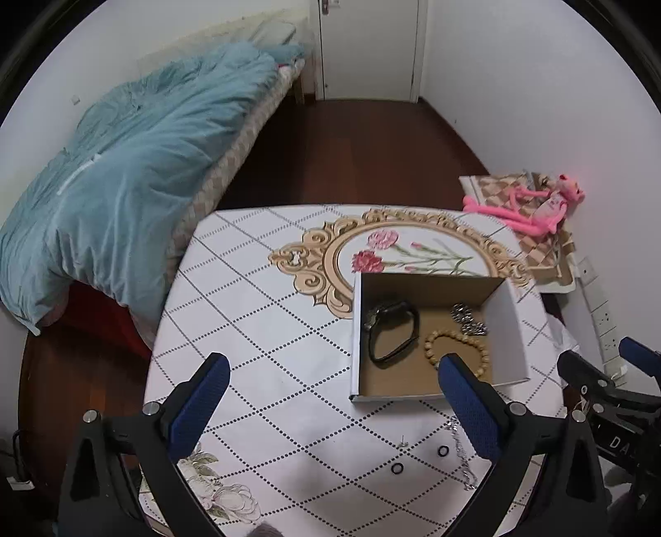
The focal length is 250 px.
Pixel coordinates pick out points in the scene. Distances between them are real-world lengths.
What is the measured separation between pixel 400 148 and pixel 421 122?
1.772 feet

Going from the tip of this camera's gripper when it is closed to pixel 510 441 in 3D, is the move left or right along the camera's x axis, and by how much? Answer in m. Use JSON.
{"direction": "right", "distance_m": 0.051}

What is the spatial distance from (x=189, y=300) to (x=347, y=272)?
0.731 feet

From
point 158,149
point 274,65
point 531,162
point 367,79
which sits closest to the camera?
point 158,149

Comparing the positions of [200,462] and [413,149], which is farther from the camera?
[413,149]

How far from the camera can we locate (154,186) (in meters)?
0.300

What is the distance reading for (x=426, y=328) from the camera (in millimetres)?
283

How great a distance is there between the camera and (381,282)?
25.7 centimetres

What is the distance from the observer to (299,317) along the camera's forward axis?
298mm

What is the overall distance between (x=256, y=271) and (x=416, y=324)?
217 mm

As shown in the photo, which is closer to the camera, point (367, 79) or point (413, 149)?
point (413, 149)

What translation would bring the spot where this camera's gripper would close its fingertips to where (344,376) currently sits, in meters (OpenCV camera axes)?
(0.013, 0.068, 0.129)

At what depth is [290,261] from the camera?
1.121 ft

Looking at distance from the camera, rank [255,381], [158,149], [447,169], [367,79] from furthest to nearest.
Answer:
1. [367,79]
2. [447,169]
3. [158,149]
4. [255,381]

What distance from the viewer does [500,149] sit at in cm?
92.6

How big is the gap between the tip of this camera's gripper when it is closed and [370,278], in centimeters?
13.3

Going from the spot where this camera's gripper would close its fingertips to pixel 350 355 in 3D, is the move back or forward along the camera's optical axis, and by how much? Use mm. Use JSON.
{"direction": "forward", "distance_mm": 142}

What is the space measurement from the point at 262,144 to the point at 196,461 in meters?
1.602

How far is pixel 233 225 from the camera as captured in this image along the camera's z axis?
15.13 inches

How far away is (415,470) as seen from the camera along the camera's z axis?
0.198 metres

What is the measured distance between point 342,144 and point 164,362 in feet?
4.678

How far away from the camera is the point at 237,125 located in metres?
0.548

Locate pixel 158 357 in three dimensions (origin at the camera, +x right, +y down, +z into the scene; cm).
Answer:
(-23.0, 10.1, 26.7)

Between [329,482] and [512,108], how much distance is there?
138.4 cm

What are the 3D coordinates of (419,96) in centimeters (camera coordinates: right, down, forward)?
(79.0, -166.9, 175.7)

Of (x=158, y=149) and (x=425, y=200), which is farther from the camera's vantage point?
(x=425, y=200)

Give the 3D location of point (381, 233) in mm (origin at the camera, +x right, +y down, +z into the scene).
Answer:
(72, -69, 365)
